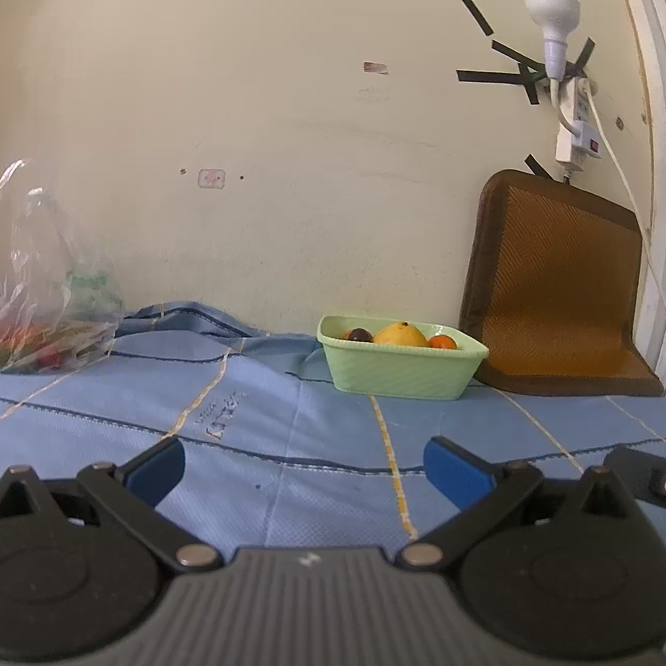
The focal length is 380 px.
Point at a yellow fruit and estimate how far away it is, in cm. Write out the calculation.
Location: (403, 334)
Opposite edges: (378, 332), (423, 335)
Apparent size = sqrt((423 - 378)^2 + (335 - 332)^2) = 45 px
True size ≈ 4.8 cm
Distance = focal length * true size / apparent size = 380 * 4.8 / 45 = 40.5 cm
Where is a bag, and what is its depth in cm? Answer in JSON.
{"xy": [36, 302], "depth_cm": 34.1}
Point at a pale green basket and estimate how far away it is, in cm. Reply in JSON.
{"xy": [395, 371], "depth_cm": 34.7}
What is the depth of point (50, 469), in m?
0.20
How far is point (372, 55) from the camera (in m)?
0.39
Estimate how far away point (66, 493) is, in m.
0.08
